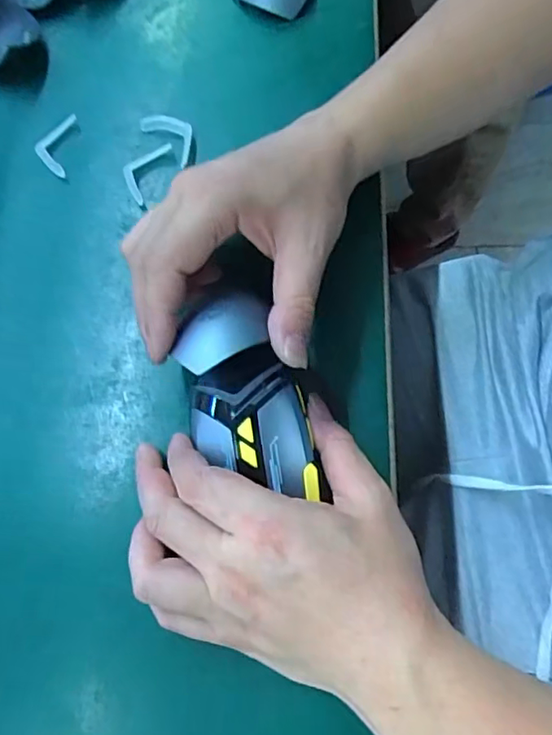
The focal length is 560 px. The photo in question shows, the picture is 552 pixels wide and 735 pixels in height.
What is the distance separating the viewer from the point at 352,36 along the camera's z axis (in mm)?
420

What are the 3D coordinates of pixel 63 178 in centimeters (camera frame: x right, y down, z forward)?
(-14.3, -12.8, 38.0)

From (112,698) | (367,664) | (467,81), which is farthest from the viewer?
(467,81)

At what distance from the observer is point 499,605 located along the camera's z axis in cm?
40.6

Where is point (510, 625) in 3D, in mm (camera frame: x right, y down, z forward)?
(166, 184, 401)

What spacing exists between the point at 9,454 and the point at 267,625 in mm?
178

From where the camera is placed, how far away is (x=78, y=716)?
28.2 centimetres

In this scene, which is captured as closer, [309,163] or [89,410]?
[309,163]

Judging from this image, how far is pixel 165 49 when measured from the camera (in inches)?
16.21

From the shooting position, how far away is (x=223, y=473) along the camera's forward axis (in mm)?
264

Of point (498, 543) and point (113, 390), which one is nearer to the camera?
point (113, 390)

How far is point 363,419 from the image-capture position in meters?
0.309

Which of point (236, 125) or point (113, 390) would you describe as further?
point (236, 125)

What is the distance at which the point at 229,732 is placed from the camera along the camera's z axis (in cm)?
27.1

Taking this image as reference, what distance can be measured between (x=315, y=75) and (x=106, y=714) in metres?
0.431

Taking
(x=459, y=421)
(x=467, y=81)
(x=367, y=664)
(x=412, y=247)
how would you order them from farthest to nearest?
(x=412, y=247) > (x=459, y=421) > (x=467, y=81) > (x=367, y=664)

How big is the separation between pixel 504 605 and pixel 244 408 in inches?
10.42

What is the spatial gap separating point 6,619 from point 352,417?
8.39 inches

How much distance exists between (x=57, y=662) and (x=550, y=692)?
0.235m

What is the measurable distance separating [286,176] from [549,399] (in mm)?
256

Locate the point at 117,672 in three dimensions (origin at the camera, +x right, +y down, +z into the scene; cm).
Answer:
(-8.0, 15.4, 28.3)

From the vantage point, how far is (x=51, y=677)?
0.288 metres

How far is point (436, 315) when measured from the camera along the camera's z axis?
48.3 cm
